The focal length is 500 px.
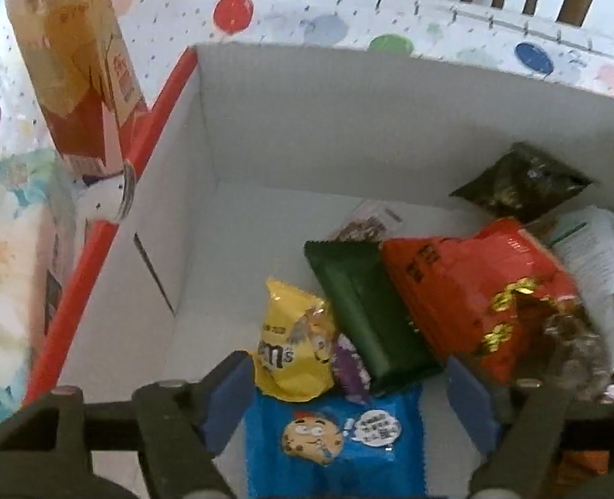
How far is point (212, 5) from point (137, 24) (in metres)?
0.073

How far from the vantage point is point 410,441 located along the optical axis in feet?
0.653

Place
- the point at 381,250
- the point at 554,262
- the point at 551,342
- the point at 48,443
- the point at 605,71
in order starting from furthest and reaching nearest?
the point at 605,71, the point at 381,250, the point at 554,262, the point at 551,342, the point at 48,443

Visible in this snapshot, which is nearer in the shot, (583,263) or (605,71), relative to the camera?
(583,263)

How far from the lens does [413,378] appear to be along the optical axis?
8.88 inches

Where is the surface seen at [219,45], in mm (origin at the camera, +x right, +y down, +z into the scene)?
(-47, -104, 236)

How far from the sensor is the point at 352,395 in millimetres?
209

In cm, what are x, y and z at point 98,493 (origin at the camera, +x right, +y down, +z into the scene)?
(-3.0, 3.4, 5.9)

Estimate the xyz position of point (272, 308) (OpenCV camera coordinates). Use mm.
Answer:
(-16, 27, 226)

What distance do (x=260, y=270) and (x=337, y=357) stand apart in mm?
84

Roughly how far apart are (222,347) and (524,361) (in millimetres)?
153

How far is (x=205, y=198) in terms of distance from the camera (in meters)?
0.298

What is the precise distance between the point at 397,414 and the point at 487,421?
0.121m

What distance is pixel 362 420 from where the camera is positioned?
0.668ft

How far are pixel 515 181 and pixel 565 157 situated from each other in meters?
0.040

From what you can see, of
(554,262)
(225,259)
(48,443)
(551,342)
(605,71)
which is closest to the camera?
(48,443)

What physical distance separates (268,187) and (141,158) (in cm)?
12.6

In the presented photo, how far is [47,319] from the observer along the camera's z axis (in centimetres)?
20.3

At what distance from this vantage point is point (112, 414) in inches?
3.54

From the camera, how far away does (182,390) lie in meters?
0.102

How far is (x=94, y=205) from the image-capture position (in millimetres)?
308

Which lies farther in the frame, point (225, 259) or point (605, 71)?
point (605, 71)

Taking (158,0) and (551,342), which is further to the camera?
(158,0)
